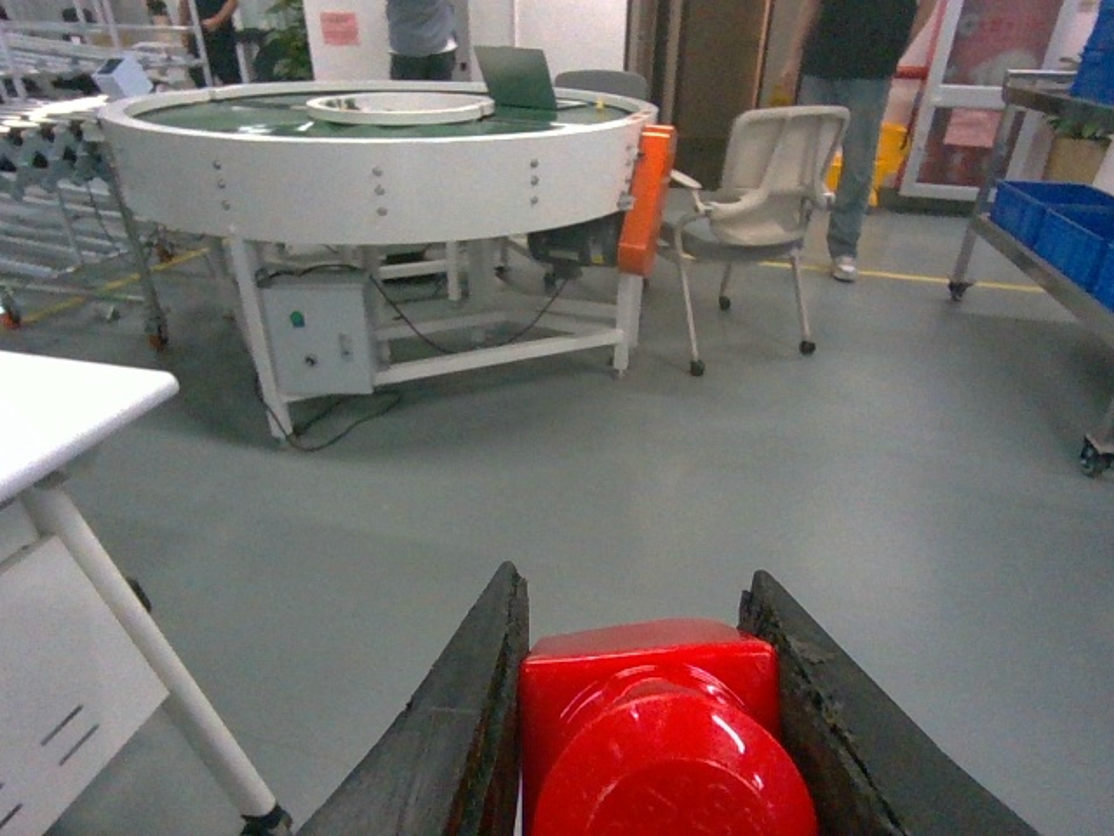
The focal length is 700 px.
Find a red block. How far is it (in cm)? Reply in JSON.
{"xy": [653, 721], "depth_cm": 7.0}
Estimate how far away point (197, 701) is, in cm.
90.5
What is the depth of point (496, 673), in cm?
7.5
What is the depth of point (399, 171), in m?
1.588
